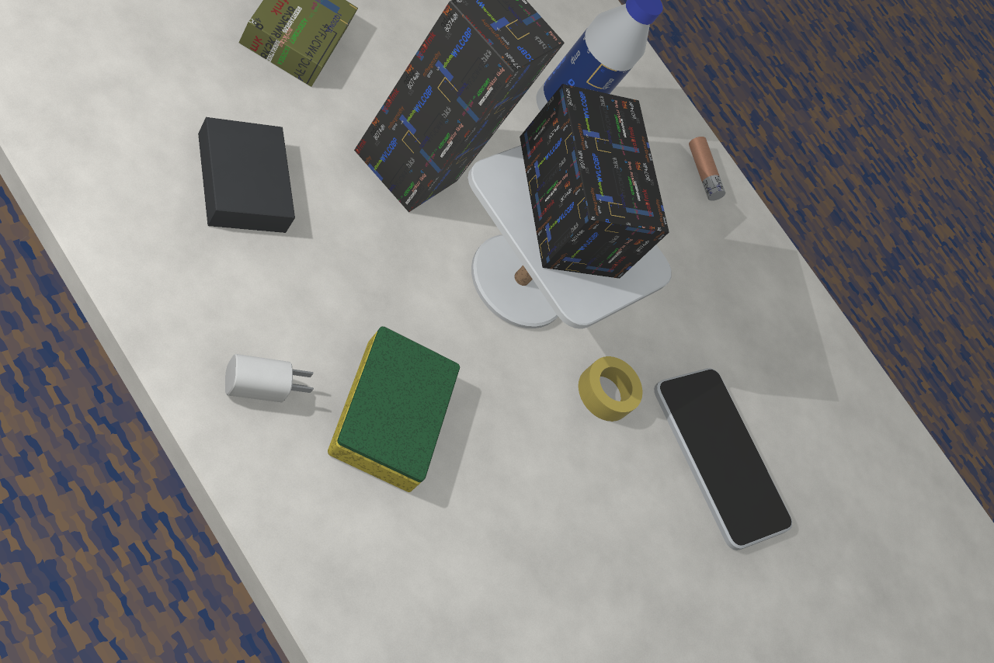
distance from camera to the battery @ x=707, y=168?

approximately 1252 mm

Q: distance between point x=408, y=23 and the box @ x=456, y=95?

approximately 239 mm

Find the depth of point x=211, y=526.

approximately 888 mm

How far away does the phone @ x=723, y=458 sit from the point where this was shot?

approximately 1094 mm

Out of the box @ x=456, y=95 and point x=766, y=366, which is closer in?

the box @ x=456, y=95

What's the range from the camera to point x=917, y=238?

approximately 2596 mm

